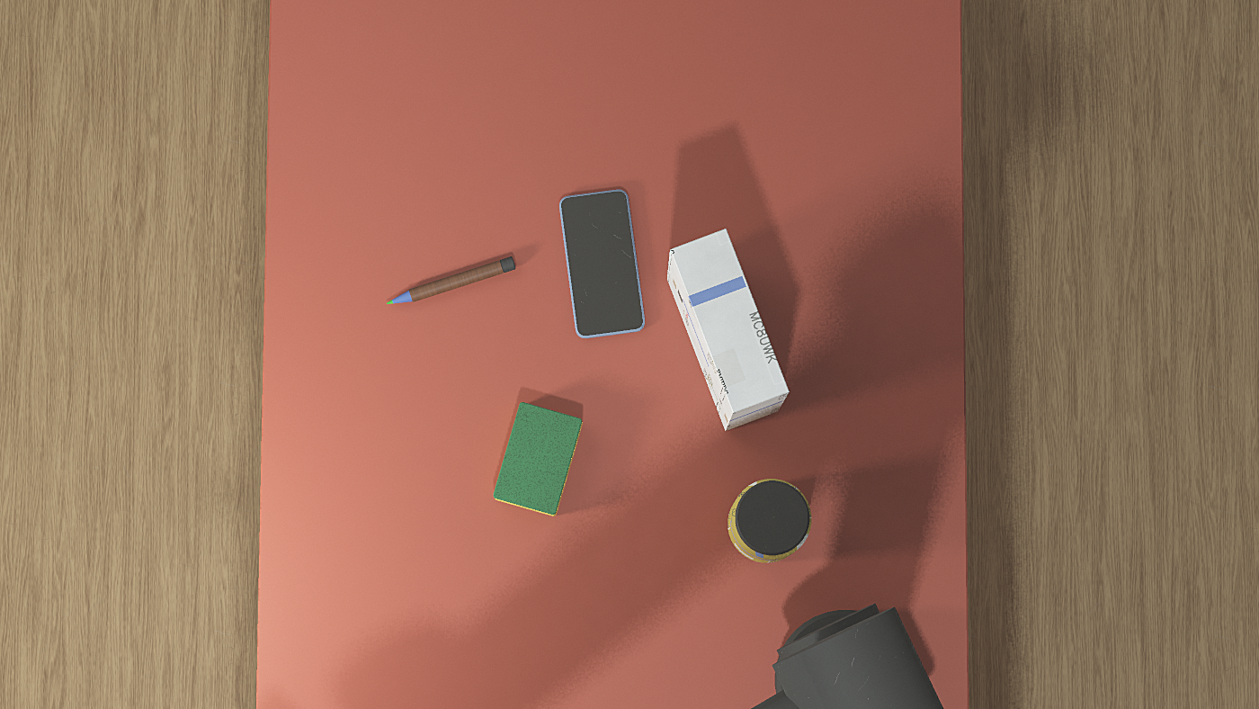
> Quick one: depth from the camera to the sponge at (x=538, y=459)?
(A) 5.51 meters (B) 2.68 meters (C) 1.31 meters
(B) 2.68 meters
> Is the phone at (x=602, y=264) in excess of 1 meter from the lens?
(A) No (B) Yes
(B) Yes
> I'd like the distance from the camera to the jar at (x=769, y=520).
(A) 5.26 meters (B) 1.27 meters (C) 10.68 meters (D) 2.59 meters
(D) 2.59 meters
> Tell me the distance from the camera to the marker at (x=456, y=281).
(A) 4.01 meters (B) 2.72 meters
(B) 2.72 meters
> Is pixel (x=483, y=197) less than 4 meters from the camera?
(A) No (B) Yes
(B) Yes
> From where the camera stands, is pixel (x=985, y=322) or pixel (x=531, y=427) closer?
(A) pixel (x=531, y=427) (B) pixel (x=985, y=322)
(A) pixel (x=531, y=427)
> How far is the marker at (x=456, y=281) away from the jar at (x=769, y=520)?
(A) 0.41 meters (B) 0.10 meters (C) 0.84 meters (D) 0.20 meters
(A) 0.41 meters
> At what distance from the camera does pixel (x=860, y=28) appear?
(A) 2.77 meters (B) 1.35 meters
(A) 2.77 meters
